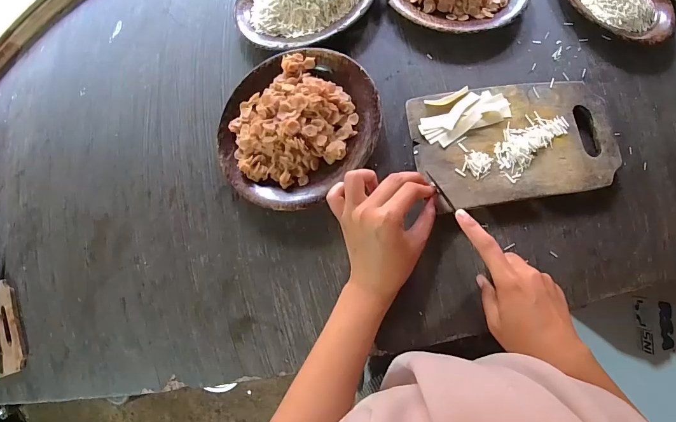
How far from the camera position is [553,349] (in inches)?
10.54

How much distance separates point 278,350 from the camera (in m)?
0.42

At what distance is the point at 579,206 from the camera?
1.246 feet

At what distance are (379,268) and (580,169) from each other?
0.812 ft

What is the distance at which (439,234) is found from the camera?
15.83 inches

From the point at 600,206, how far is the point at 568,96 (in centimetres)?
13.4

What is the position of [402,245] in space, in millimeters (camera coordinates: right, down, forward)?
(58, 31, 348)

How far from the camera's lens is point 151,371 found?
45.5cm

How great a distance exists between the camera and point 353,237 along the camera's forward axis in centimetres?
37.0

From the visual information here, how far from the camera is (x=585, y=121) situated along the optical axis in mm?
389

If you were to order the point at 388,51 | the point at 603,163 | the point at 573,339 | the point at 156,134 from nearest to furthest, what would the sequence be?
the point at 573,339 → the point at 603,163 → the point at 388,51 → the point at 156,134

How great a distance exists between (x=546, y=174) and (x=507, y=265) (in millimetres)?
132

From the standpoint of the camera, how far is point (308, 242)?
430 millimetres

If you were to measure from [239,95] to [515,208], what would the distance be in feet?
1.12

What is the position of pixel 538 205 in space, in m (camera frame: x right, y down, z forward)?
(0.218, -0.012, 0.390)

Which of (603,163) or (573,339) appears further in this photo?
(603,163)

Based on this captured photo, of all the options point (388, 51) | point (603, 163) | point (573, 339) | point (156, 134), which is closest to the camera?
point (573, 339)

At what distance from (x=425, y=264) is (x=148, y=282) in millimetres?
354

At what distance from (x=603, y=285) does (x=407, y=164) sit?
0.868 feet

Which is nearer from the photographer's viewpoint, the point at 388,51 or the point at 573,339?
the point at 573,339

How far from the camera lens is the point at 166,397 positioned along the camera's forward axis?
1453mm

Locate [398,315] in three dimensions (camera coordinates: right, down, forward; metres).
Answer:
(0.065, 0.112, 0.405)

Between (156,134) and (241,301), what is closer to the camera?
(241,301)
